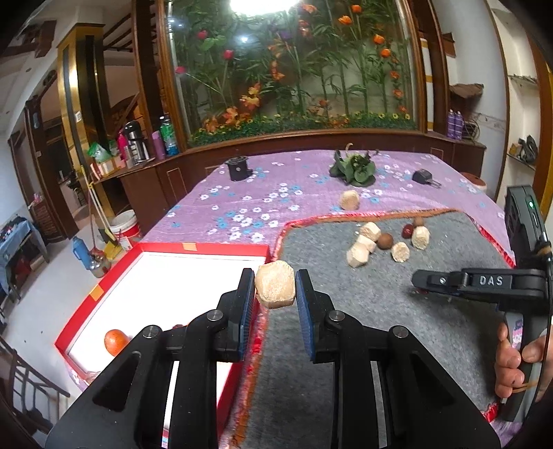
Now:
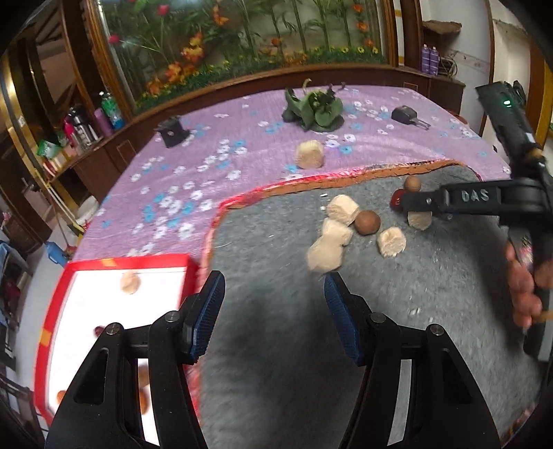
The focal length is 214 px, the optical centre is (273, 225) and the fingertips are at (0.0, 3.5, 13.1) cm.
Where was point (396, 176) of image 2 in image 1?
[407, 218]
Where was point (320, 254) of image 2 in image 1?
[355, 252]
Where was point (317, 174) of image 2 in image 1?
[354, 213]
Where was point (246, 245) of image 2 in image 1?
[305, 248]
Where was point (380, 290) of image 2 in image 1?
[392, 279]
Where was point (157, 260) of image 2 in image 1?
[240, 248]
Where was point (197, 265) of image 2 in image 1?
[271, 256]
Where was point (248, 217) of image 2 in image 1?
[307, 232]
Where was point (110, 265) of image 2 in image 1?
[189, 248]
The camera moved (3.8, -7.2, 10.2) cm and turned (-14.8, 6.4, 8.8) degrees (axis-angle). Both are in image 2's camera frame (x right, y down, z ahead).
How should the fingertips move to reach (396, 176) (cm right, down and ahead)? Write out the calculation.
Same point in image 1: (407, 218)
Lens distortion: noticeable, but triangulation still works here
With the camera's turn undone = (407, 218) rotated by (14.8, -6.4, -8.8) degrees = (375, 144)
Disparity in y = 144 - 176 = -32 px
Pixels from centre = 144 - 225 = -81 px
Depth = (focal length * move down - pixels from centre * move ahead) / disparity = (214 * (-7.2) - (-81) * 10.2) / (-32) = (-1540.8 - (-826.2)) / (-32) = -714.6 / (-32) = 22.3 cm
Right of the camera ≈ 14.9 cm
Down from the camera ≈ -6.0 cm
From the fingertips = (right, down, depth) - fingertips = (14.9, -6.0, 22.3) - (0.0, 3.5, 13.1) = (14.9, -9.5, 9.2) cm
Between the fingers? no
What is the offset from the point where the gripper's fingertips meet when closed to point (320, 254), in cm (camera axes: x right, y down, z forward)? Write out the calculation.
Same point in image 1: (355, 252)
Lens distortion: small
With the camera's turn undone = (355, 252) rotated by (14.8, -6.4, -8.8) degrees = (328, 186)
Disparity in y = 186 - 254 = -68 px
Pixels from centre = 186 - 225 = -39 px
Depth = (focal length * move down - pixels from centre * move ahead) / disparity = (214 * (-7.2) - (-39) * 10.2) / (-68) = (-1540.8 - (-397.8)) / (-68) = -1143 / (-68) = 16.8 cm
Right of the camera = (x - centre x) * depth / focal length = (320 - 273) * 16.8 / 214 = 3.7 cm
Down from the camera = (y - centre y) * depth / focal length = (254 - 225) * 16.8 / 214 = 2.3 cm
From the fingertips = (right, down, depth) - fingertips = (3.7, 2.3, 16.8) - (0.0, 3.5, 13.1) = (3.7, -1.2, 3.7) cm
Between the fingers? no
